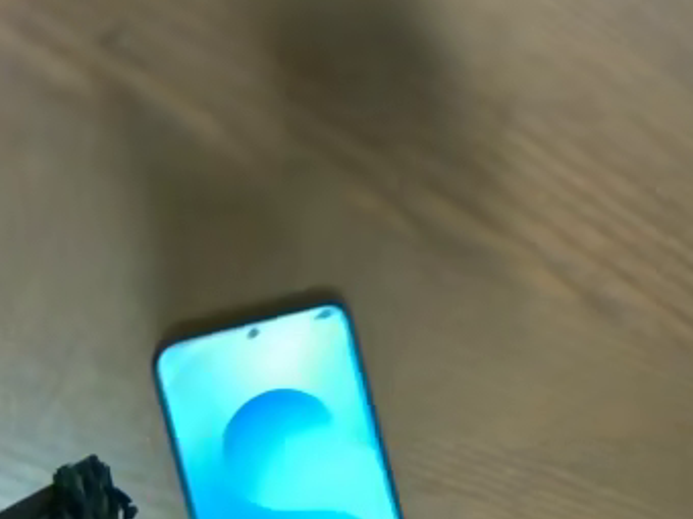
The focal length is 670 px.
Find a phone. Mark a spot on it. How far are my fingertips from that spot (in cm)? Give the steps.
Where the fingertips would meet: pixel (406, 518), depth ≈ 9.5 cm
Phone: pixel (282, 465), depth ≈ 24.7 cm
Forward = object depth - fingertip depth = 24.7 - 9.5 = 15.2 cm
Right of the fingertips ≈ -4.8 cm
Down from the fingertips ≈ 3.4 cm
Distance = √(forward² + right² + down²) = √(15.2² + (-4.8)² + 3.4²) = 16.3 cm
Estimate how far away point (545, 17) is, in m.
0.325
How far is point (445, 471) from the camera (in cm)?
27.9
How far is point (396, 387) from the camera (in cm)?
27.6
